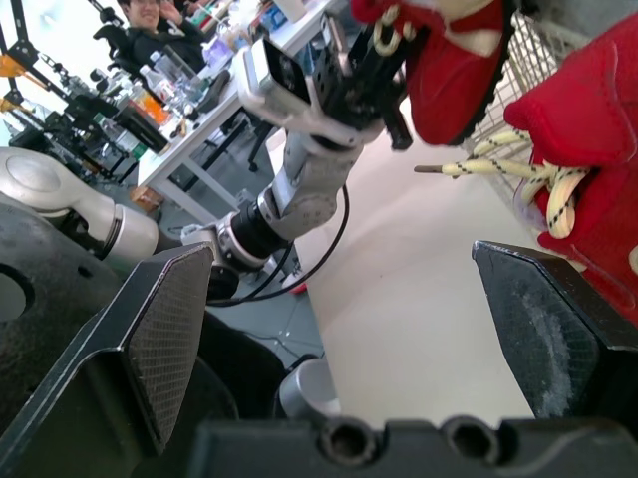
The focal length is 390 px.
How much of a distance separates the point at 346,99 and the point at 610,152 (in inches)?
7.42

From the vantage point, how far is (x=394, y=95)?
25.8cm

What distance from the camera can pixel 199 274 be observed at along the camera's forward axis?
0.098m

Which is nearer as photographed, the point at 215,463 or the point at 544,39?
the point at 215,463

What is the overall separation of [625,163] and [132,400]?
0.122 m

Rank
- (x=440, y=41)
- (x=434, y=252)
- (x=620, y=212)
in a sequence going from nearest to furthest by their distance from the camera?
(x=620, y=212) < (x=440, y=41) < (x=434, y=252)

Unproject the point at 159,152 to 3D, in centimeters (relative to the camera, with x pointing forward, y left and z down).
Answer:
(129.5, 52.1, -28.5)

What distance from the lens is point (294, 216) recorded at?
0.375 meters

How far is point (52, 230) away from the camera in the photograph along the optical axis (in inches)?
10.37

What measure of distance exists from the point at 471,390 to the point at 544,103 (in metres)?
0.215

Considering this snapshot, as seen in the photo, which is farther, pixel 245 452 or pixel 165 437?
pixel 165 437

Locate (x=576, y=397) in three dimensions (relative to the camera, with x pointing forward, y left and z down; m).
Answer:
(0.064, -0.043, 0.027)

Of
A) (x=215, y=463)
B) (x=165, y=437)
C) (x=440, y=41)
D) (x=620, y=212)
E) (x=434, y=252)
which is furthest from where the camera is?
(x=434, y=252)

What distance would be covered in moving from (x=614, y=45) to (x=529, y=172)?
0.043 m

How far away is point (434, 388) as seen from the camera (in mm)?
276

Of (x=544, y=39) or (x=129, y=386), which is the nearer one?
(x=129, y=386)

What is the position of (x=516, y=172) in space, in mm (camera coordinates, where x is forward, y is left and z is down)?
(132, -68, -22)

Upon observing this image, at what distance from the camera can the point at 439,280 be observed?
328mm

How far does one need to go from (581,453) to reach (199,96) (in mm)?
1580

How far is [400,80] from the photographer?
25.5 cm

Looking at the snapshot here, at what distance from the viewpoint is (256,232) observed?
39.3cm

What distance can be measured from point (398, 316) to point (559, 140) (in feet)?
0.830

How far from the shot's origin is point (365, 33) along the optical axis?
23.8 cm
